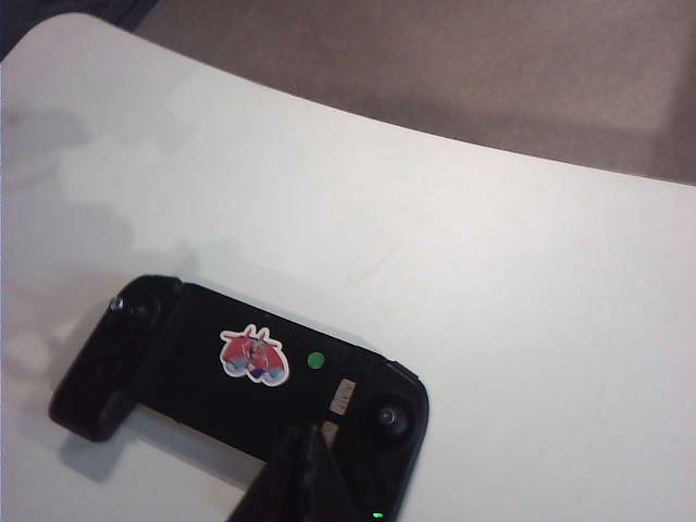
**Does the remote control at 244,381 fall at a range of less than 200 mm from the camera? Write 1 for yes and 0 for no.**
0

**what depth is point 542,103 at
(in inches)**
roughly 48.1 in

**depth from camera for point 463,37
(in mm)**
roughly 1342 mm

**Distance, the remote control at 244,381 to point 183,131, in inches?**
roughly 8.9 in

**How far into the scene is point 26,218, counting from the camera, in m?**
roughly 0.393 m

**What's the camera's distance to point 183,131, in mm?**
roughly 410 mm

